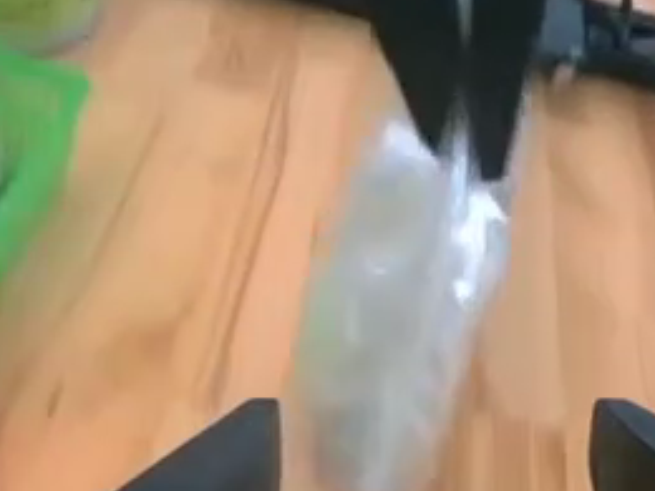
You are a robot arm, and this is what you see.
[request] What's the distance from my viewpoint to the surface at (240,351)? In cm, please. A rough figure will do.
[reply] 37 centimetres.
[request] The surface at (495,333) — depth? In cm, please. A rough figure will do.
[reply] 40 centimetres.
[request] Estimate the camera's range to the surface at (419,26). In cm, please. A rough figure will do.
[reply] 11 centimetres.
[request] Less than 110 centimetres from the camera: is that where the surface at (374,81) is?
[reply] Yes.
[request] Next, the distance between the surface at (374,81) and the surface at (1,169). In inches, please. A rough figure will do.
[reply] 9 inches.
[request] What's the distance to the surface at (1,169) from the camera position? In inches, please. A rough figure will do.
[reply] 16 inches.
